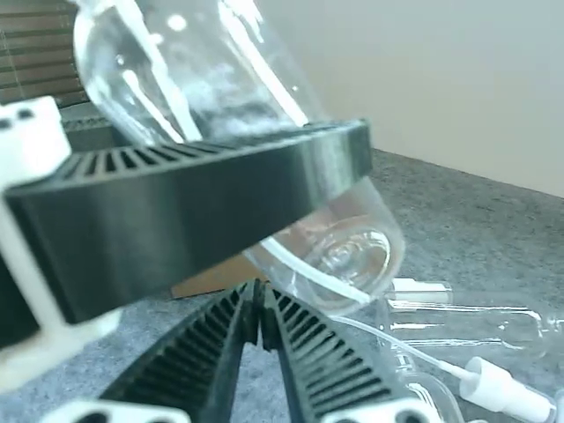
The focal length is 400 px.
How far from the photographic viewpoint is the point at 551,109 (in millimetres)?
371

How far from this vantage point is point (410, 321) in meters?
0.265

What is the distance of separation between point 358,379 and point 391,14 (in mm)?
420

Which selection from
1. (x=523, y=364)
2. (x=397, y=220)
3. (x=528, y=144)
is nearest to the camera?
(x=523, y=364)

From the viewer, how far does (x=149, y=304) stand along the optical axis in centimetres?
28.0

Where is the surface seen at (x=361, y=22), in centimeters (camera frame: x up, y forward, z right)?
(20.8, 43.8, 7.7)

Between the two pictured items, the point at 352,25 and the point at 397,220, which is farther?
the point at 352,25

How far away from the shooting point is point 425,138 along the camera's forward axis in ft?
1.490

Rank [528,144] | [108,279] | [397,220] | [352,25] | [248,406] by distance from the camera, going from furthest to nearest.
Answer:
1. [352,25]
2. [528,144]
3. [397,220]
4. [248,406]
5. [108,279]

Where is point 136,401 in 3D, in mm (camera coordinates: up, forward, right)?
(-37, 77, -30)

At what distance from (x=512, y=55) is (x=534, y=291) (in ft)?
0.722

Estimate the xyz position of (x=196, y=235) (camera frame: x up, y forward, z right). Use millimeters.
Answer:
(-4, 63, -15)

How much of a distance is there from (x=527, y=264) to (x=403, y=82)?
9.18 inches

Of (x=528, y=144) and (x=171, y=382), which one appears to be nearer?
(x=171, y=382)

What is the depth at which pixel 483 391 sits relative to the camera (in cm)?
20.1

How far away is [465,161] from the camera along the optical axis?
0.438 m

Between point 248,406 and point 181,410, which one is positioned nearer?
point 181,410

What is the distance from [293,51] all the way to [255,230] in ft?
1.572

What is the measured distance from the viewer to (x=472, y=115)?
1.356 ft

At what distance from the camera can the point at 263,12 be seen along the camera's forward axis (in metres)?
0.504

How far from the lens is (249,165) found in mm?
69

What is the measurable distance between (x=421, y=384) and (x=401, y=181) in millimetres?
243

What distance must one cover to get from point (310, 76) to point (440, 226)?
0.862 feet
